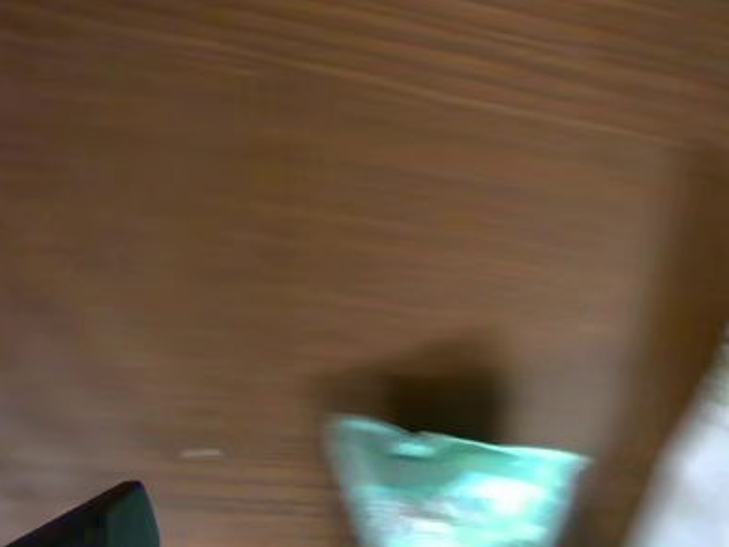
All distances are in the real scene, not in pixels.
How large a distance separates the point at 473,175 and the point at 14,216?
16.1 cm

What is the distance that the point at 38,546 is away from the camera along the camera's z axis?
0.077m

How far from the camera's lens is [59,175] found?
229 millimetres

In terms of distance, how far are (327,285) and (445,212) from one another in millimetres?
51

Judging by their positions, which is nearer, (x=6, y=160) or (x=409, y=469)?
(x=409, y=469)

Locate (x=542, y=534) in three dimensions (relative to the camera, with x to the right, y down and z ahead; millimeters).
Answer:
(64, 94, 208)

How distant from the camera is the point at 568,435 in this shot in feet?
0.748

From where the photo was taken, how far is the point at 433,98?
0.216 metres

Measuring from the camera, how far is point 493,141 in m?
0.216

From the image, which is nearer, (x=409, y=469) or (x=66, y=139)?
(x=409, y=469)

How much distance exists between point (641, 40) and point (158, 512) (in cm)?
25.1

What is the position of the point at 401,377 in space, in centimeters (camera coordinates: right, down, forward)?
(1.5, 3.9, 23.0)

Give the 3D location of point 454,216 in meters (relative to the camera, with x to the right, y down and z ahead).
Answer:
(0.033, -0.021, 0.220)

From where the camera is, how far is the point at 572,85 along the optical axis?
8.31 inches

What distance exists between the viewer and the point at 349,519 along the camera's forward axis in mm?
239

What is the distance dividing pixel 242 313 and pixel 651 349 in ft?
0.508

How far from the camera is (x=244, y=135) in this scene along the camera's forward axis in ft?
0.730

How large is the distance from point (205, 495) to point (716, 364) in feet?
0.674

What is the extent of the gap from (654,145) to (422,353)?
0.379ft

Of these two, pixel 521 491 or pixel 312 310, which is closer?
pixel 521 491

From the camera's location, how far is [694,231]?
0.702 ft
